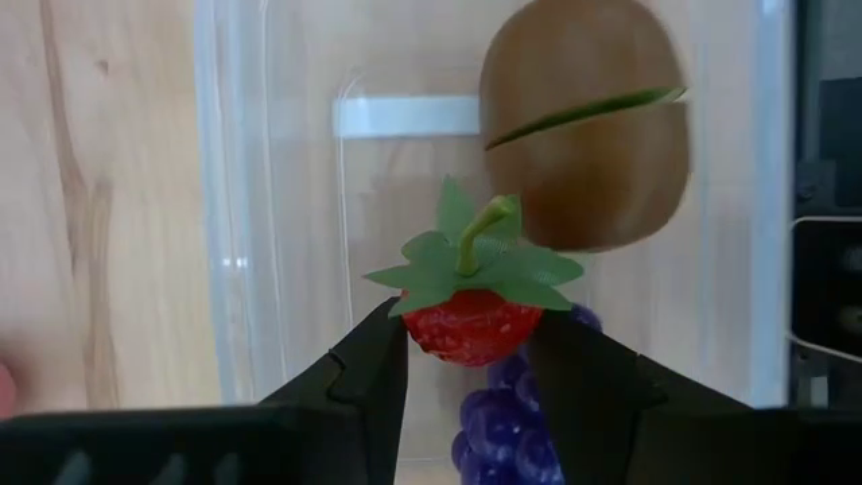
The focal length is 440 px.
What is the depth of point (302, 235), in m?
0.136
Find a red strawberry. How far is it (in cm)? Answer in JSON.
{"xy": [472, 330], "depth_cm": 8.7}
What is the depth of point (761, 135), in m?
0.149
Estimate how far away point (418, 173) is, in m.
0.138
